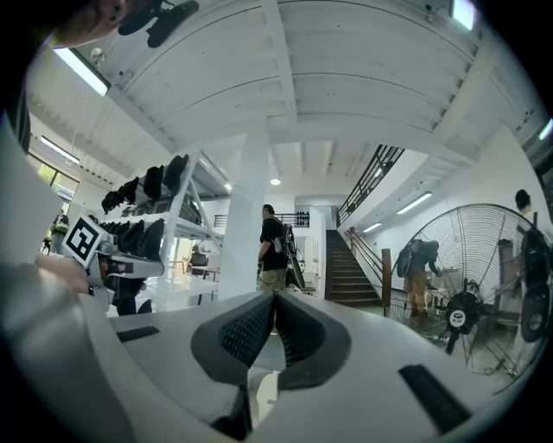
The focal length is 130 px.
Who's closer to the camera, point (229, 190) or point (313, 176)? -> Point (229, 190) is closest.
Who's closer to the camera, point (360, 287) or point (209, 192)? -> Point (209, 192) is closest.
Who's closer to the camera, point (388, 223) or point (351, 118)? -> Point (351, 118) is closest.
